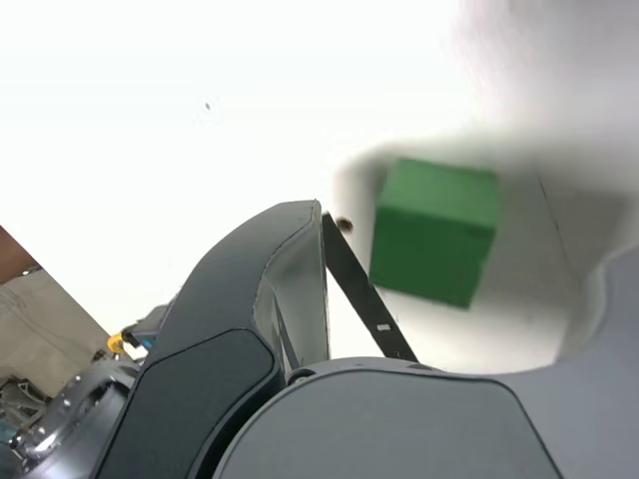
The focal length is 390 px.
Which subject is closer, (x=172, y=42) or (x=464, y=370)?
(x=172, y=42)

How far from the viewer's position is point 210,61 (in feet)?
0.551

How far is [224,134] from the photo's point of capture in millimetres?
188

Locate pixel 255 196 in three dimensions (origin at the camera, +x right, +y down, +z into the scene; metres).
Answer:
(-0.032, -0.023, 0.205)

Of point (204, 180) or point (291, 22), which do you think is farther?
point (204, 180)

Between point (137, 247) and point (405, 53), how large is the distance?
21.8 cm

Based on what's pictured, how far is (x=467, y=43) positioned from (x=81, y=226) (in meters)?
0.273

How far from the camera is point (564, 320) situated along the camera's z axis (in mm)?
181

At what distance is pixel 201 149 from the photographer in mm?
199

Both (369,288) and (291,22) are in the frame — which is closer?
(291,22)

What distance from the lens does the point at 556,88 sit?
12.9cm

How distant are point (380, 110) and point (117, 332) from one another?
1.101 feet

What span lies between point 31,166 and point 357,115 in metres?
0.231

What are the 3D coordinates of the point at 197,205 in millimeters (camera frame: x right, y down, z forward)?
(-69, -20, 224)

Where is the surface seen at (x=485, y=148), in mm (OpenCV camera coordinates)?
(65, -35, 148)

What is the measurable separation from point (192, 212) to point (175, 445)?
0.610 ft

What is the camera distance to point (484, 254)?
130 millimetres

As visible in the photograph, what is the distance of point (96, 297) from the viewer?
34.1cm

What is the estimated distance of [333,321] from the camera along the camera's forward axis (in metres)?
0.242

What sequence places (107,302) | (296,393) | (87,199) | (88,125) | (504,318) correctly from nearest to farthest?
(296,393)
(504,318)
(88,125)
(87,199)
(107,302)

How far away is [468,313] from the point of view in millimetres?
200

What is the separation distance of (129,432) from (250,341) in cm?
2.3

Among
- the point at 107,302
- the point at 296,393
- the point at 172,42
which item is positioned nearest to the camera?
the point at 296,393
